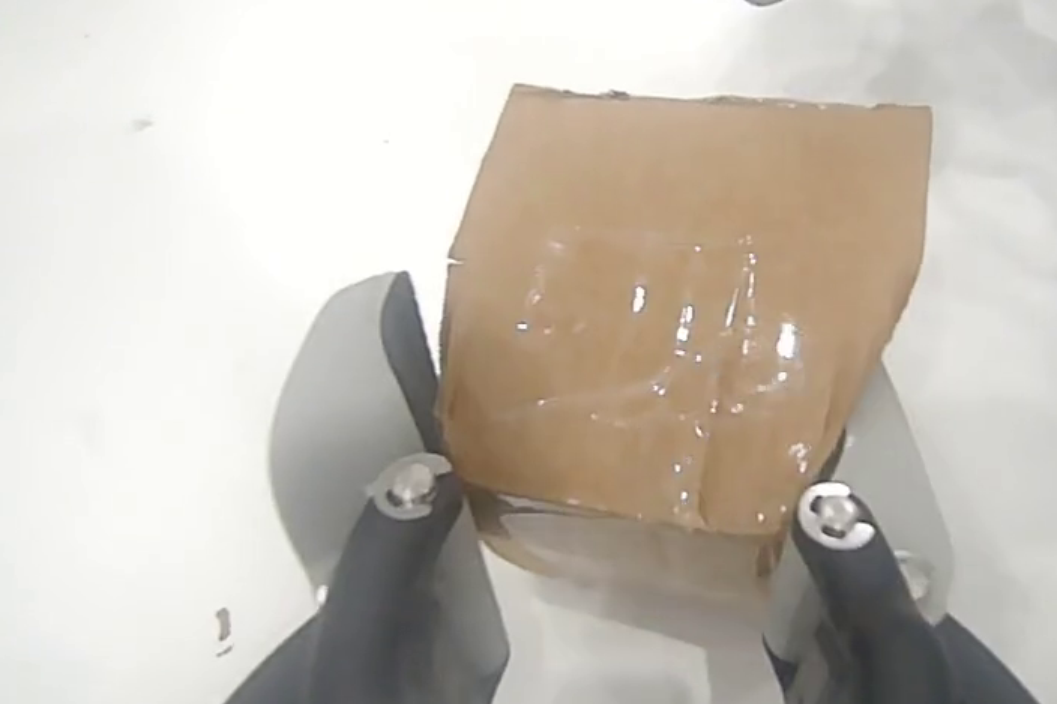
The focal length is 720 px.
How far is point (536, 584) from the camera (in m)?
0.181
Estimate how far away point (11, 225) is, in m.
0.260
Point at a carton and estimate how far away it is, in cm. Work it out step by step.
Position in the image: (683, 279)
Edge pixels: (441, 322), (882, 353)
Size in the image = √((882 − 441)² + (353 − 322)²) = 442 px
Physical size ≈ 6.9 cm
Depth = focal length × physical size / size in the image = 720 × 6.9 / 442 = 11.2 cm
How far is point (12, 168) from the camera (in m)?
0.276
